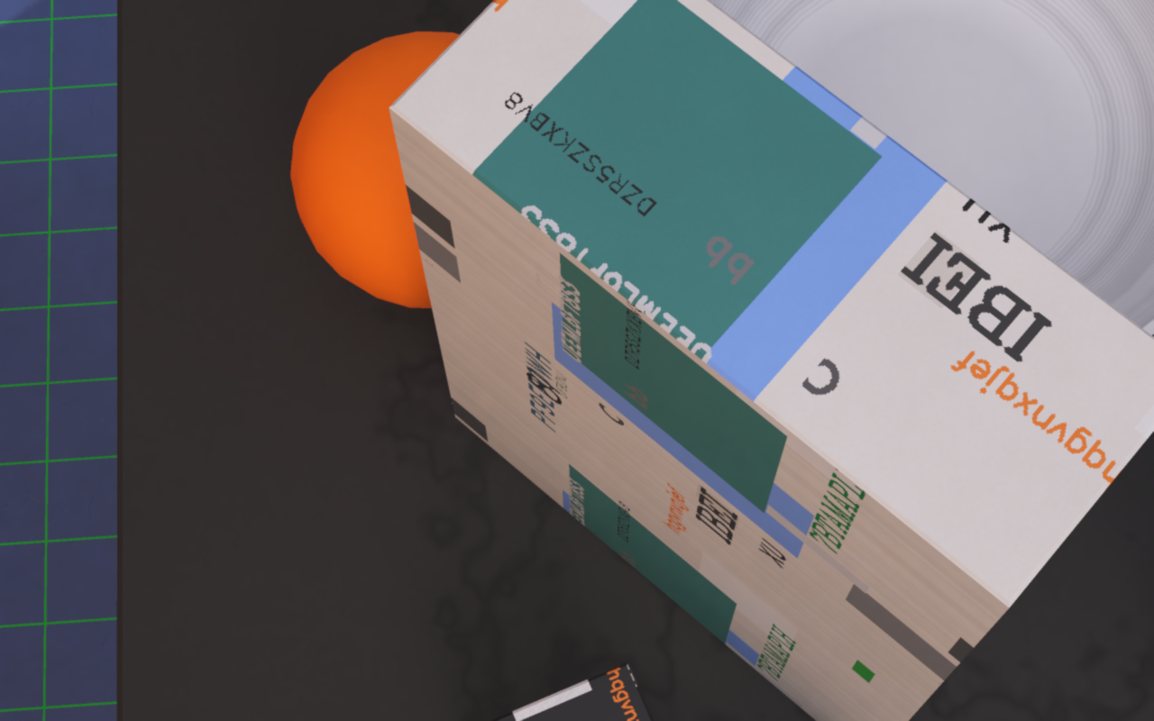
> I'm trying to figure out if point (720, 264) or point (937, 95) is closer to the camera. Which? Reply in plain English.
Looks like point (720, 264).
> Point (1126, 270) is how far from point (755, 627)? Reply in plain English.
I get 155mm.
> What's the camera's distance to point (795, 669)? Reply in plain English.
540mm or so.
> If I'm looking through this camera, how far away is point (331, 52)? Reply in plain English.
I'd say 637mm.
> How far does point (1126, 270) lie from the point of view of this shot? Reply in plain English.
Its depth is about 595mm.
